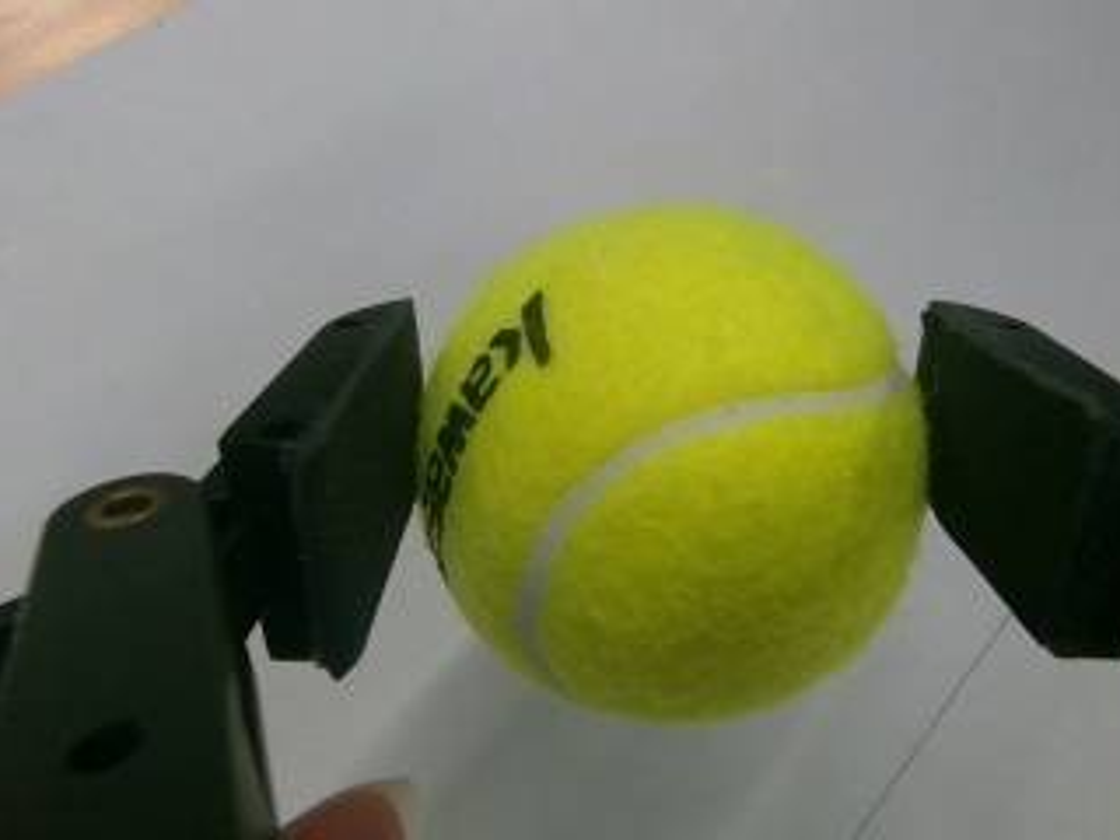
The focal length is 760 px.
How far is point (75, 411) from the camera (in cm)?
18.5
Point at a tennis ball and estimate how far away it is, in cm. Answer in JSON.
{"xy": [673, 456], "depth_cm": 6.5}
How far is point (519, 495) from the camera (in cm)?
6.9
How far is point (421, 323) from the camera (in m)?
0.20
